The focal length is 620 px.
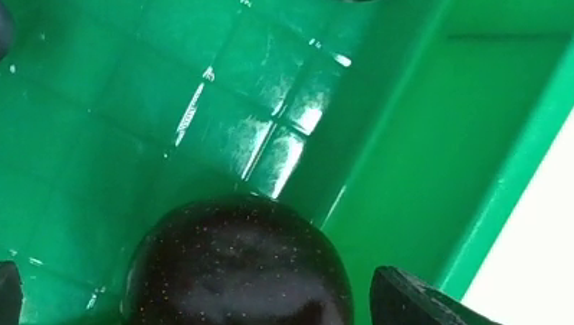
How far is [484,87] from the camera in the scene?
0.189 meters

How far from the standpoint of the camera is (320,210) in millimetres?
217

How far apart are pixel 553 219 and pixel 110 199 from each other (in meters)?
0.172

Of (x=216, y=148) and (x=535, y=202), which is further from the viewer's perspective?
(x=535, y=202)

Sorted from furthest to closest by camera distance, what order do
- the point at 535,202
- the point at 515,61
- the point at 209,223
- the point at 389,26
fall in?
1. the point at 535,202
2. the point at 389,26
3. the point at 515,61
4. the point at 209,223

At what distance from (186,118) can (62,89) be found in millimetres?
39

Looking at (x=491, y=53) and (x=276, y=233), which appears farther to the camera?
(x=491, y=53)

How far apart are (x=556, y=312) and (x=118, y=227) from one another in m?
0.183

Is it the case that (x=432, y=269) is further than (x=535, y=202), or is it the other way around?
(x=535, y=202)

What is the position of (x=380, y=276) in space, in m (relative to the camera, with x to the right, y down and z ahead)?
(0.020, 0.026, 0.144)

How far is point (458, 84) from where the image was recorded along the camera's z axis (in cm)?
19.8

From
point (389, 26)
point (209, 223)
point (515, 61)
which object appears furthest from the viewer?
point (389, 26)

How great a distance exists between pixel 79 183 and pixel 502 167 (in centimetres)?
12.1

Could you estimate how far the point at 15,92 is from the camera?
0.578 ft

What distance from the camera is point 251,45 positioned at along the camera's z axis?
0.657ft

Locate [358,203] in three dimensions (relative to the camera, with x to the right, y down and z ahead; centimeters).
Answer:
(2.3, 1.4, 21.1)

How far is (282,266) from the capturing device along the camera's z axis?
15.5 cm

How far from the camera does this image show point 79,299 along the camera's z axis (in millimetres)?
192

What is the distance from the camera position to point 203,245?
0.501 feet

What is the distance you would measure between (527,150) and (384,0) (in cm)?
7.2

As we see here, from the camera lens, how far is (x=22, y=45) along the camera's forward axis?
175 mm

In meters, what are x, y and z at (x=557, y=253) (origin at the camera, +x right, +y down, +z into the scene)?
(0.105, 0.037, 0.263)
